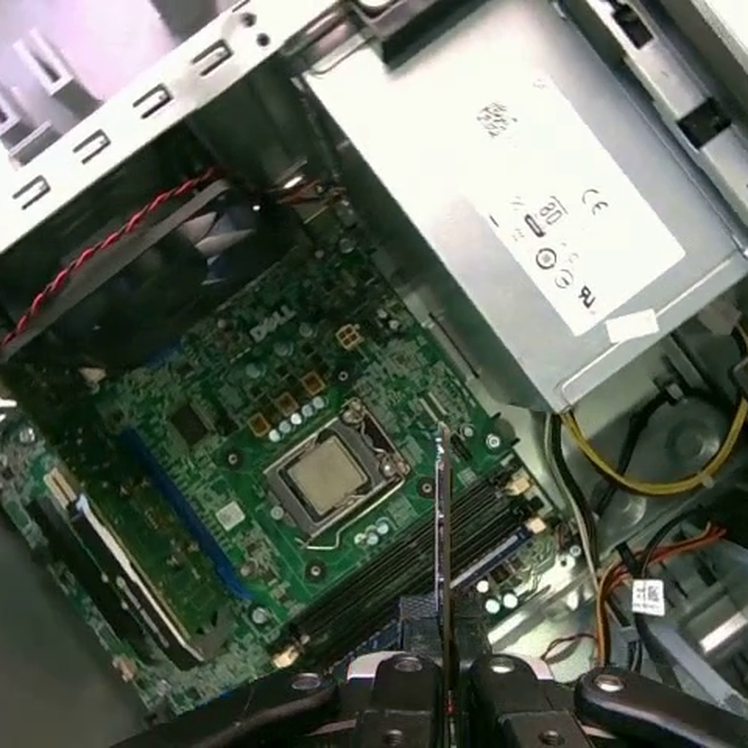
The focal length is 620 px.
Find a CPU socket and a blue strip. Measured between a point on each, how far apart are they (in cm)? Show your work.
CPU socket: at (346, 468), depth ≈ 32.7 cm
Blue strip: at (131, 440), depth ≈ 32.8 cm
Offset in the image plane ≈ 11.6 cm
Depth offset = 32.8 - 32.7 = 0.1 cm
Straight-line distance = √(offset in the image plane² + depth offset²) = √(11.6² + 0.1²) = 11.6 cm
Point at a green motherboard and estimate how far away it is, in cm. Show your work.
Position in the image: (222, 455)
Edge pixels: (56, 574), (417, 321)
Apparent size = √((417 - 56)² + (574 - 321)²) = 441 px
Actual size ≈ 24.1 cm
Depth = focal length × actual size / apparent size = 620 × 24.1 / 441 = 33.9 cm
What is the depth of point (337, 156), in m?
0.244
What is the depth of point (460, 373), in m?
0.338
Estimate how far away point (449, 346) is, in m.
0.338
